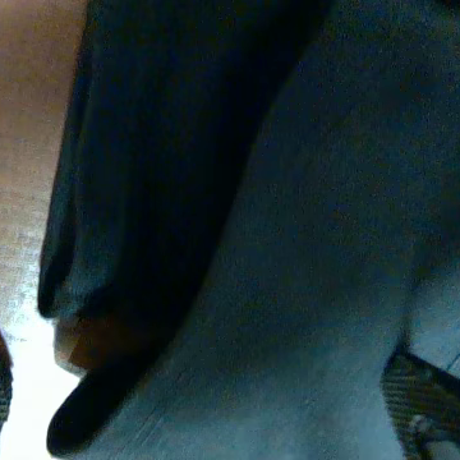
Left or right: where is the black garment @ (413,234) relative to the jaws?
right

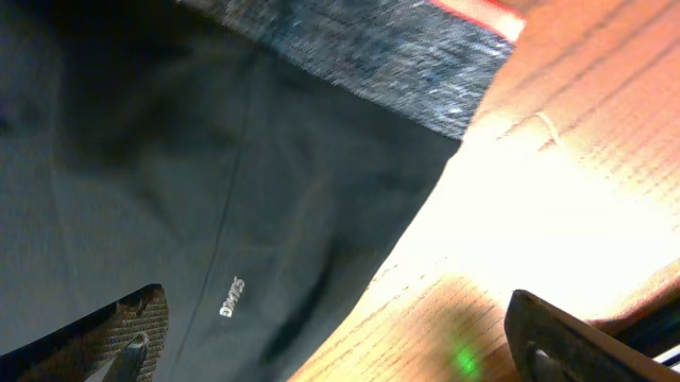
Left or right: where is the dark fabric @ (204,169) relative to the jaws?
left

